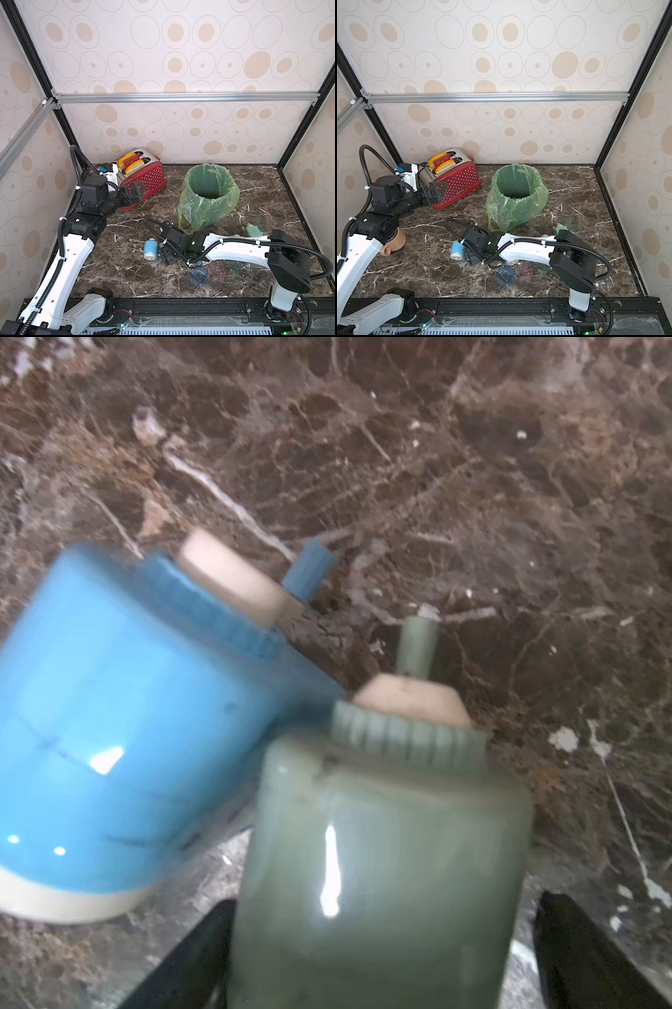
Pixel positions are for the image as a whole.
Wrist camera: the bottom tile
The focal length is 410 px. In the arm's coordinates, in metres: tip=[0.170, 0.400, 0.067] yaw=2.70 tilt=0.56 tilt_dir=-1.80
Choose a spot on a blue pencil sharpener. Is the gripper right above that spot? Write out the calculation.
Blue pencil sharpener: pixel (100, 734)
Going straight down, the gripper lands at: (416, 848)
Error right in the image ≈ -0.050 m
Error up in the image ≈ 0.040 m
Image right, in the arm's axes = (cos(yaw), sin(yaw)) = (cos(2.70), sin(2.70)) = (-0.904, 0.427)
Image up, in the arm's axes = (-sin(yaw), cos(yaw)) = (-0.427, -0.904)
Move = error right * image right + error up * image up = -0.050 * (-0.904, 0.427) + 0.040 * (-0.427, -0.904) = (0.028, -0.058) m
New position = tip + move = (0.170, 0.400) + (0.028, -0.058) = (0.198, 0.342) m
Distance to move = sqrt(0.028^2 + (-0.058)^2) = 0.064 m
Lined up (within 0.02 m)? 0.064 >= 0.02, so no
